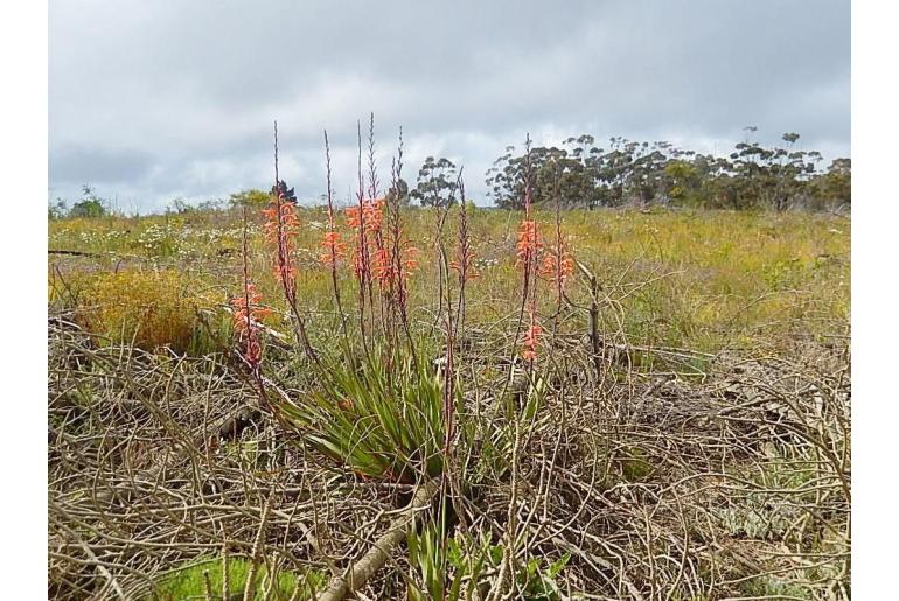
<question>What's the spatial distance between the shrub at x=151, y=311 and the clump of green leaves at x=375, y=414? Roughly is fine. Answer in a sentence.</question>
<answer>It's about 1.7 m.</answer>
<question>The clump of green leaves at x=375, y=414 — how wide is it in reality? Roughly is fine. Tell me briefly.</question>
<answer>Maybe 0.6 m.</answer>
<question>What is the real-world size of the shrub at x=151, y=311 at its longest? Roughly is fine. Tell me briefly.</question>
<answer>Best guess, 0.7 m.</answer>
